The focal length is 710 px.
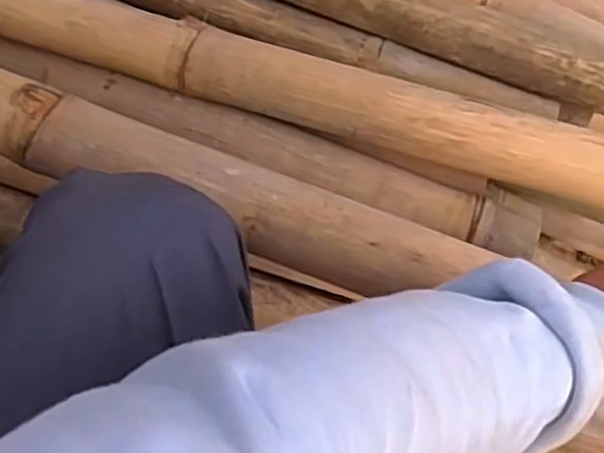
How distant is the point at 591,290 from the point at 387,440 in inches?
8.67

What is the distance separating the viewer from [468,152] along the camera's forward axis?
0.536 m

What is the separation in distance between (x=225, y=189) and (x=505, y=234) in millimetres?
231

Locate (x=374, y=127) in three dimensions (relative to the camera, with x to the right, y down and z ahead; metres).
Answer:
(0.057, -0.077, 0.548)

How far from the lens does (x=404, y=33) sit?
58.4 cm

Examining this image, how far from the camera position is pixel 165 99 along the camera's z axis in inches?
23.31

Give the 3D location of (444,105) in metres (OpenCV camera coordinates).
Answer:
(0.110, -0.093, 0.542)

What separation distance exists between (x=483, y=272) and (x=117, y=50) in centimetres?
35.5

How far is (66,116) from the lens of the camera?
0.465 m

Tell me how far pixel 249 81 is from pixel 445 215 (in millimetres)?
187

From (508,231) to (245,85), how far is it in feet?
0.774

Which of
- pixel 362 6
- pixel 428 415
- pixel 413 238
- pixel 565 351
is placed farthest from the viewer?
pixel 362 6

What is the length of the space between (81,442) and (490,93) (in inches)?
18.70

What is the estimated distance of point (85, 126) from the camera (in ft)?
1.509

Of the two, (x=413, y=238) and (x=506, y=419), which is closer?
(x=506, y=419)

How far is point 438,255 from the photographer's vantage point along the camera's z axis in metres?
0.455

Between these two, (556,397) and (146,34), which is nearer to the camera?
(556,397)

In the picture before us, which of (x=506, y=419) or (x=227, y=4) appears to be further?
(x=227, y=4)

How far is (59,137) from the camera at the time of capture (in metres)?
0.463

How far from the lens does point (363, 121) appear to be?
54.9 cm

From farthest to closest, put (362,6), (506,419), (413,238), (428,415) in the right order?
(362,6)
(413,238)
(506,419)
(428,415)

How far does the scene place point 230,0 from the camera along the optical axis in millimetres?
605

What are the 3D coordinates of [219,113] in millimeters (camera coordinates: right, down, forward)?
(-68, -95, 590)
